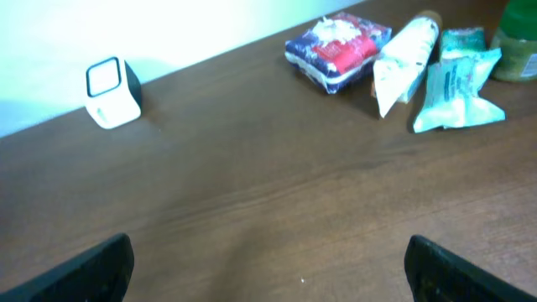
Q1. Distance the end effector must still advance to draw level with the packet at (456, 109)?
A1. Approximately 229 millimeters.

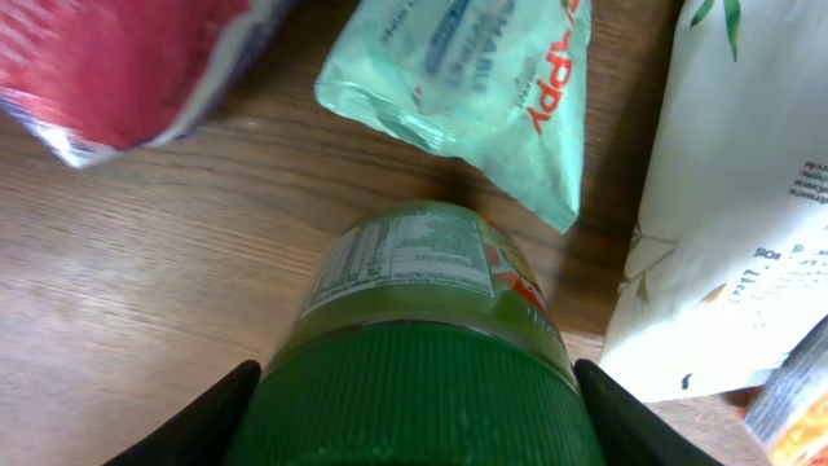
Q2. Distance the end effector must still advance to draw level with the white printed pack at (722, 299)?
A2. Approximately 21 millimeters.

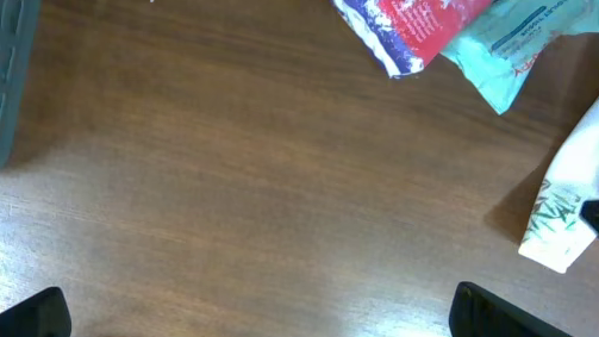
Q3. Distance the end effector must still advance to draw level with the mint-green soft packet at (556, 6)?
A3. Approximately 260 millimeters.

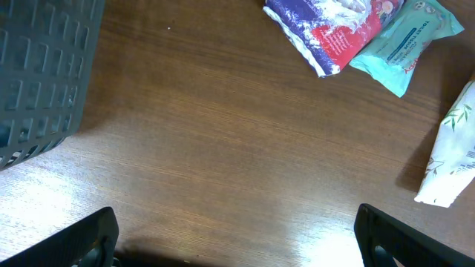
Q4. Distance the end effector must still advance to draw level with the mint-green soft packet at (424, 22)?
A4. Approximately 267 millimeters.

